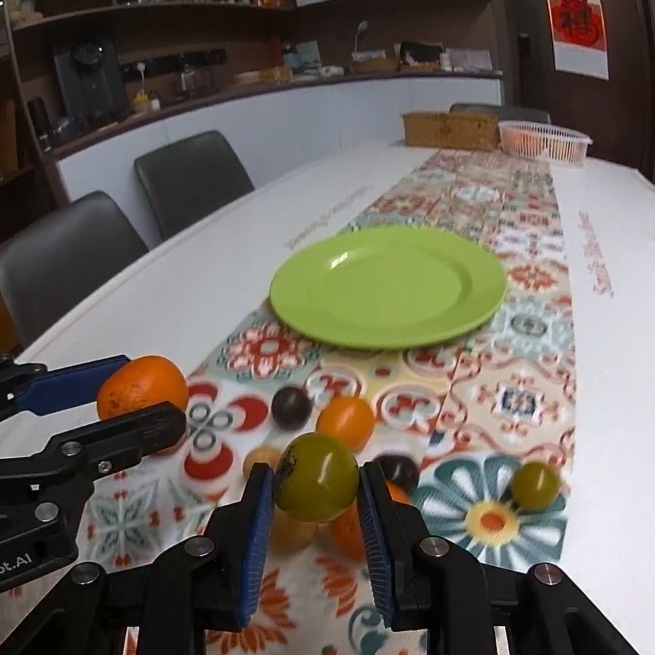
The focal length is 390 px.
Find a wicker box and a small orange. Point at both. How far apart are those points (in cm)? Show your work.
Wicker box: pixel (450, 131), depth ≈ 83.7 cm
Small orange: pixel (346, 419), depth ≈ 21.7 cm
Gap in the image plane ≈ 73.9 cm
Depth gap = 83.7 − 21.7 = 62.0 cm
Distance = √(gap in the image plane² + depth gap²) = √(73.9² + 62.0²) = 96.5 cm
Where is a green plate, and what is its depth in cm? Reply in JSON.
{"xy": [380, 286], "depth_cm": 35.8}
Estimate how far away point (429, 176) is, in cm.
66.1
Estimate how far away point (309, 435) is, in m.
0.118
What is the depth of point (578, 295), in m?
0.311
